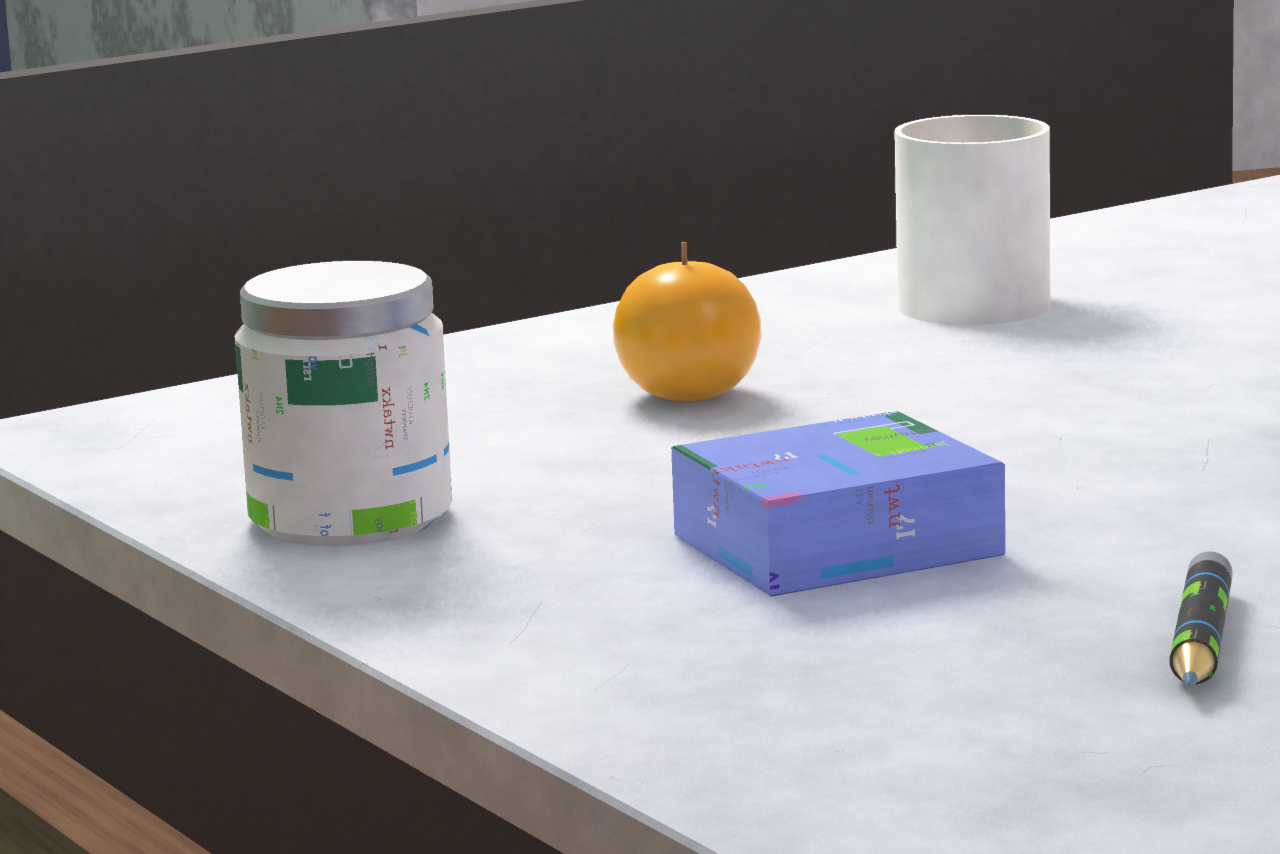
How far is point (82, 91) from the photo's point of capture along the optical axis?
178.2 cm

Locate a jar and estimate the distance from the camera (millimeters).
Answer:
(343, 403), 1334 millimeters

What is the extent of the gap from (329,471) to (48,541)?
17.0cm

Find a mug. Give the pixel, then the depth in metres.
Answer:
[973,219], 1.647 metres

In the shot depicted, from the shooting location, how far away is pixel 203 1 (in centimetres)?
309.0

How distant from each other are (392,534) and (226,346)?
0.53 metres

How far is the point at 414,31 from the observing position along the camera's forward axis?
6.181 feet

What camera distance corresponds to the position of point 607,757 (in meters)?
1.12

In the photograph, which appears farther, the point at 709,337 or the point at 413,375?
the point at 709,337

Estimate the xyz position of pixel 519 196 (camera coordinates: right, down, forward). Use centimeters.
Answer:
(-6.9, -13.1, 194.4)

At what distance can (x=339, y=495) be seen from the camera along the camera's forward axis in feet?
4.41

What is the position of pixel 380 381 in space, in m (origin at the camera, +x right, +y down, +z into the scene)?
(-0.101, -0.018, 1.336)

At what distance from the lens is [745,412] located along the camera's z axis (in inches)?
59.98

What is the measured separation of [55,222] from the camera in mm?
1789

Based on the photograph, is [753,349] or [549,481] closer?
[549,481]

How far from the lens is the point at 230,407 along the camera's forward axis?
1.57 metres

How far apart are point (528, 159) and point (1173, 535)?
0.70m

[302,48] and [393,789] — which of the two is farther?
[393,789]

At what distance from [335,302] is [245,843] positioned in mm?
675
